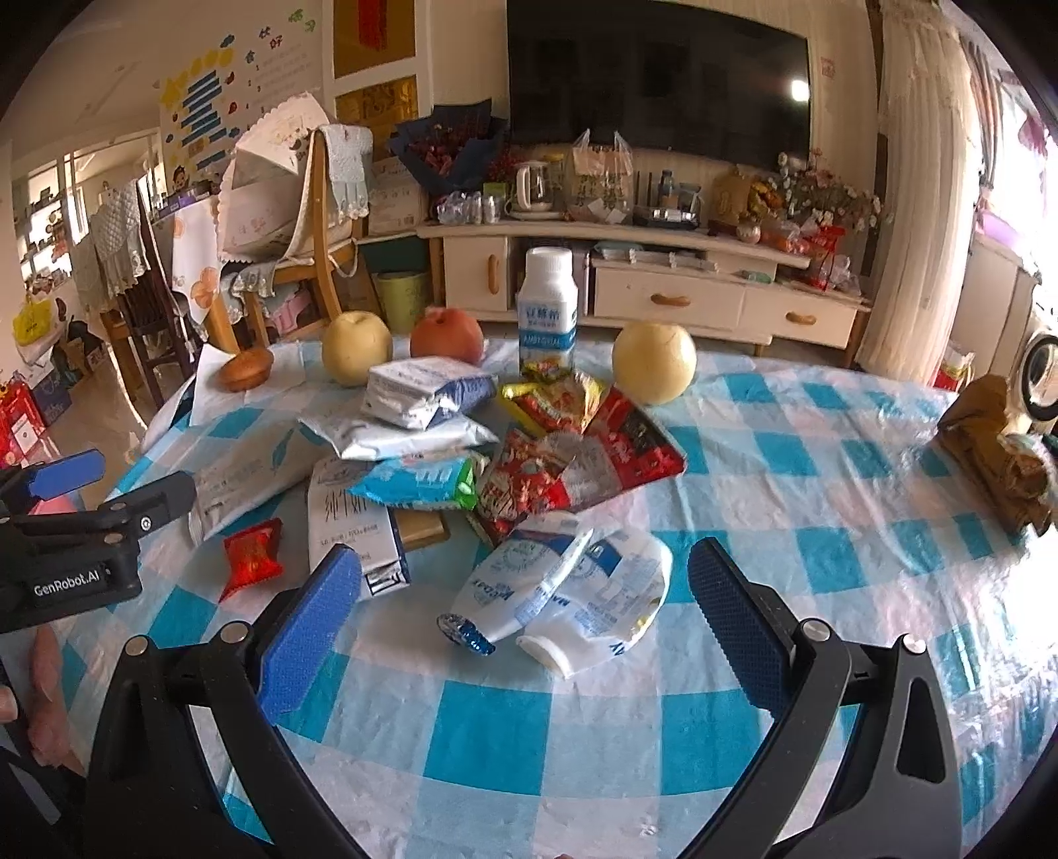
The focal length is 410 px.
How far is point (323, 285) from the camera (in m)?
1.290
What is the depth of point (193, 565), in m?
0.223
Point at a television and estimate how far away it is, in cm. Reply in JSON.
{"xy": [695, 102], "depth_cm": 106.8}
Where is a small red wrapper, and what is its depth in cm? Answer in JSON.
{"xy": [251, 550], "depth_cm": 20.9}
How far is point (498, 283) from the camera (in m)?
1.413
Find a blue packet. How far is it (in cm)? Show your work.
Position in the image: (420, 481)
Endpoints: (359, 479), (476, 479)
Size in pixels = 476 - 359 = 117 px
Physical size ≈ 7.1 cm
Distance from the camera = focal length × physical size / size in pixels = 410 × 7.1 / 117 = 24.9 cm
